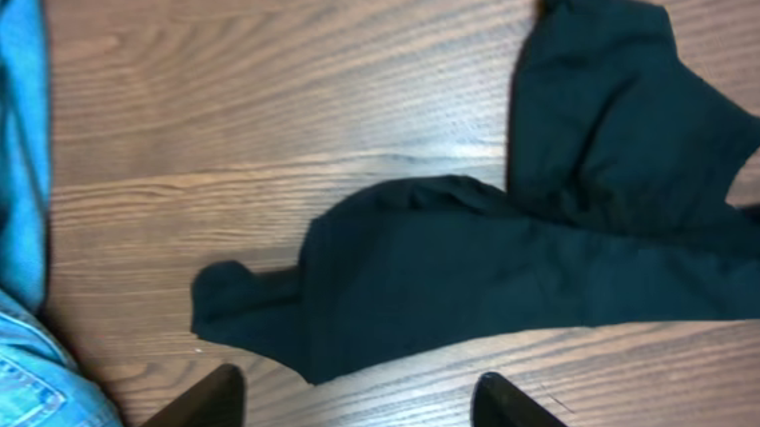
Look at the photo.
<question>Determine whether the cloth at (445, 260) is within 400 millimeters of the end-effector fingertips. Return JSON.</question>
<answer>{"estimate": true}</answer>
